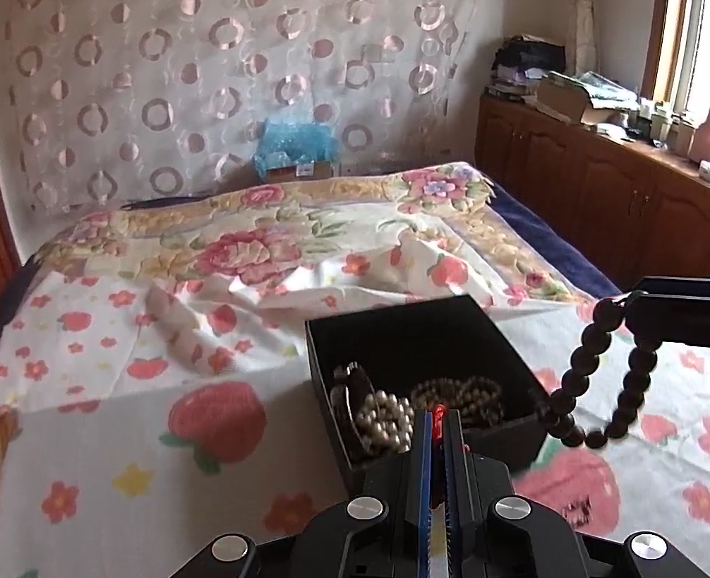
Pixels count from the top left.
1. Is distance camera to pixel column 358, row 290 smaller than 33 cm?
no
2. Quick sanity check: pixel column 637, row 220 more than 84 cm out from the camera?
yes
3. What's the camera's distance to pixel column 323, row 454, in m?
I'd say 0.272 m.
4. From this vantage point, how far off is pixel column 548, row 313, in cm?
39.3 cm from the camera.
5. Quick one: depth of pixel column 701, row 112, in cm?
It's 136.8 cm away.
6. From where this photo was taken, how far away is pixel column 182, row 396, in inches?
12.4 in or so.
